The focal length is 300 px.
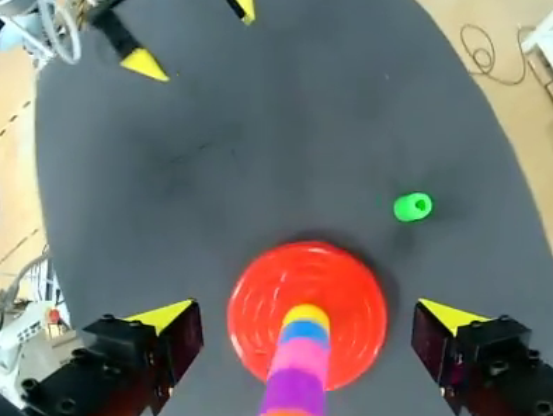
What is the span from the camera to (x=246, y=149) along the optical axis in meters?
0.338

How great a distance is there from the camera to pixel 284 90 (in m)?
0.336

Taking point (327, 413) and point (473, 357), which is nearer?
point (473, 357)

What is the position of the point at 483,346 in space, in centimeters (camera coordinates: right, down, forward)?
(5.1, 3.6, 5.6)

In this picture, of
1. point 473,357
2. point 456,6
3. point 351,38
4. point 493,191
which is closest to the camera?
point 473,357

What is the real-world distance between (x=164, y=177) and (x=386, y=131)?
10.68 inches

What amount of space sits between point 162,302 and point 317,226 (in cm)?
21.6

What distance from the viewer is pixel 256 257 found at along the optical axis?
0.326 meters

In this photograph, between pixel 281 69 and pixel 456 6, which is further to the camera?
pixel 456 6

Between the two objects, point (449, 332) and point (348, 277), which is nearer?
point (449, 332)

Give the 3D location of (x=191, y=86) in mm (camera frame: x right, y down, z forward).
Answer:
(-116, -157, 358)

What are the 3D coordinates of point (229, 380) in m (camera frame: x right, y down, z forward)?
(-0.065, 0.212, 0.322)

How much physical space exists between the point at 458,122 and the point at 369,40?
155mm

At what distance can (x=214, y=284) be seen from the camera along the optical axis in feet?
1.089

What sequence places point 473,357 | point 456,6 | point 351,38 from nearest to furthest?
point 473,357
point 351,38
point 456,6

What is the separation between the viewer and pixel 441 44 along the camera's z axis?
30.7 centimetres

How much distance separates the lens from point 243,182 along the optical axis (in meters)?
0.335

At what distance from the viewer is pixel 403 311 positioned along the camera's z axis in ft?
0.965

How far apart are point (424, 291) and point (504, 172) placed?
17.9cm

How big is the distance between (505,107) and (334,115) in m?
1.187

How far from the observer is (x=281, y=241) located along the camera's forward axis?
323 mm

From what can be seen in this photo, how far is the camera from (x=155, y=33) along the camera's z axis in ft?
1.245

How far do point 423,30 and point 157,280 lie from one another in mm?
476
